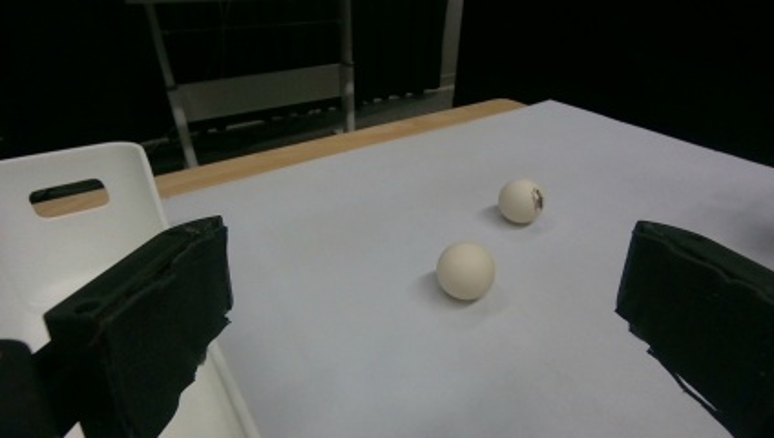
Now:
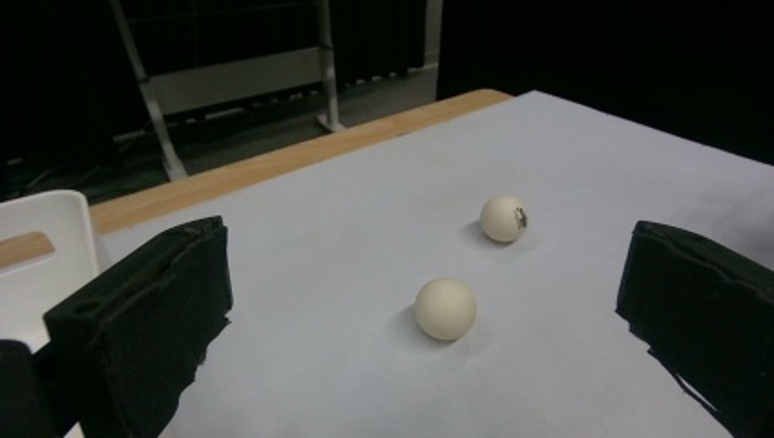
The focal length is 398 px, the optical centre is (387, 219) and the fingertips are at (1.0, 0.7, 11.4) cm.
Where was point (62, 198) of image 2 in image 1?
[121, 149]
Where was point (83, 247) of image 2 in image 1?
[142, 197]
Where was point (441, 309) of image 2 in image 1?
[462, 267]
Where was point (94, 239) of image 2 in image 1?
[155, 189]
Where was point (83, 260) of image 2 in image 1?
[139, 211]
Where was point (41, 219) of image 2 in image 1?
[97, 168]
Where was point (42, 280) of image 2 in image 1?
[94, 228]
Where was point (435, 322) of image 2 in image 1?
[456, 280]
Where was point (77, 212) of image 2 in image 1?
[137, 163]
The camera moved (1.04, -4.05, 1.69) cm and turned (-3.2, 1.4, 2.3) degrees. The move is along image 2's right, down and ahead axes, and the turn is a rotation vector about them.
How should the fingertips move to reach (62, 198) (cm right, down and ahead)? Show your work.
In image 1: (121, 149)
Lens distortion: small
Without the rotation = (121, 149) rotated by (3.2, -1.4, -2.3) degrees = (101, 136)
Disparity in y = 136 - 198 = -62 px
Pixels from centre = 136 - 219 = -83 px
Depth = (focal length × move down - pixels from centre × move ahead) / disparity = (398 × (-4.05) - (-83) × 1.69) / (-62) = (-1611.9 - (-140.27)) / (-62) = -1471.63 / (-62) = 23.7 cm
Right of the camera ≈ -19.6 cm
Down from the camera ≈ -1.3 cm
From the fingertips = (right, down, depth) - fingertips = (-19.6, -1.3, 23.7) - (1.0, 0.7, 11.4) = (-20.6, -2.0, 12.3) cm
If I closed now, would that point be between the fingertips? no
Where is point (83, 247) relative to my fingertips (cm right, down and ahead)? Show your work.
In image 1: (142, 197)
Lens distortion: small
Without the rotation = (142, 197) rotated by (3.2, -1.4, -2.3) degrees = (126, 184)
Disparity in y = 184 - 247 = -63 px
Pixels from centre = 184 - 219 = -35 px
Depth = (focal length × move down - pixels from centre × move ahead) / disparity = (398 × (-4.05) - (-35) × 1.69) / (-63) = (-1611.9 - (-59.15)) / (-63) = -1552.75 / (-63) = 24.6 cm
Right of the camera ≈ -19.0 cm
Down from the camera ≈ 1.7 cm
From the fingertips = (right, down, depth) - fingertips = (-19.0, 1.7, 24.6) - (1.0, 0.7, 11.4) = (-20.0, 1.0, 13.2) cm
If I closed now, would that point be between the fingertips? no
